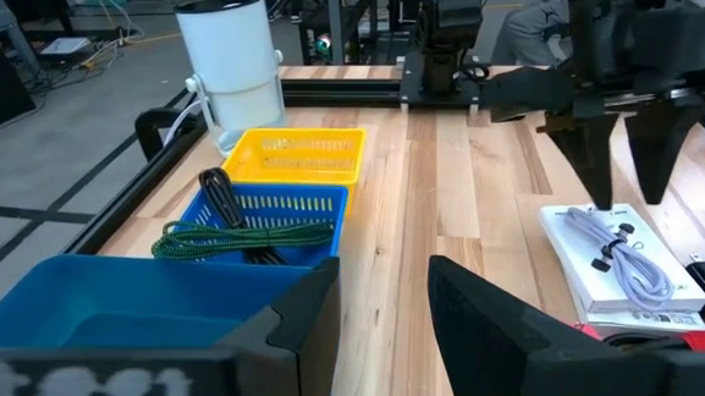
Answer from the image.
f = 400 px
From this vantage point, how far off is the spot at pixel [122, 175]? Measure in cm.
Approx. 215.9 cm.
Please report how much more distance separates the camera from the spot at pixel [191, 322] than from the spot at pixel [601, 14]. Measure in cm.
Approx. 7.4 cm.
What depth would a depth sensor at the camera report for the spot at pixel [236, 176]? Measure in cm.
Approx. 46.2 cm.
